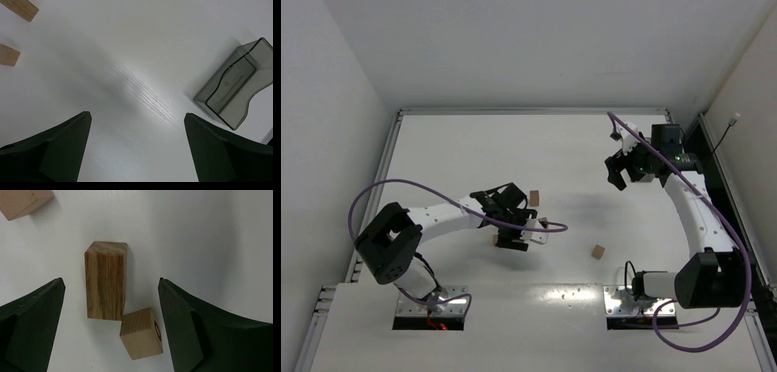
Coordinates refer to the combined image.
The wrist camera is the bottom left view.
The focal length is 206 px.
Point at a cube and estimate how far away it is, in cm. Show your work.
Pixel: (141, 333)
Edges: (133, 312), (147, 356)
Apparent size = √((147 - 133)² + (356 - 312)²) = 46 px
Physical size ≈ 4.0 cm
Depth = focal length × physical size / apparent size = 206 × 4.0 / 46 = 17.9 cm
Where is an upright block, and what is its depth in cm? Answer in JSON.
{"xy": [106, 279], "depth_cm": 15.6}
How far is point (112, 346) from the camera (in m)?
0.216
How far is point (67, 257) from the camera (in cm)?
18.5
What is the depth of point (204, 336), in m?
0.073
